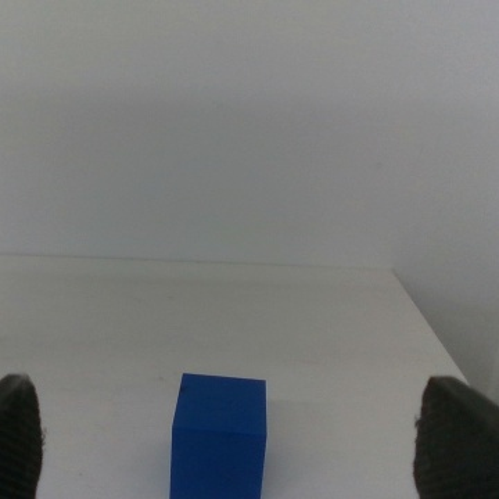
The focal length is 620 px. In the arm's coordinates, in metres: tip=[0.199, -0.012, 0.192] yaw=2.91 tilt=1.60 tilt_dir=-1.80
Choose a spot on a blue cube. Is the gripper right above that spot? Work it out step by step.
Blue cube: pixel (221, 433)
Spot straight below the gripper: below the image
Error right in the image ~ 0.009 m
Error up in the image ~ 0.176 m
Image right, in the arm's axes = (cos(yaw), sin(yaw)) = (cos(2.91), sin(2.91)) = (-0.973, 0.230)
Image up, in the arm's axes = (-sin(yaw), cos(yaw)) = (-0.230, -0.973)
Move = error right * image right + error up * image up = 0.009 * (-0.973, 0.230) + 0.176 * (-0.230, -0.973) = (-0.049, -0.169) m
Goal = tip + move = (0.199, -0.012) + (-0.049, -0.169) = (0.150, -0.181) m
Length of the move = sqrt((-0.049)**2 + (-0.169)**2) = 0.176 m
Lined up (within 0.02 m)? 0.176 >= 0.02, so no
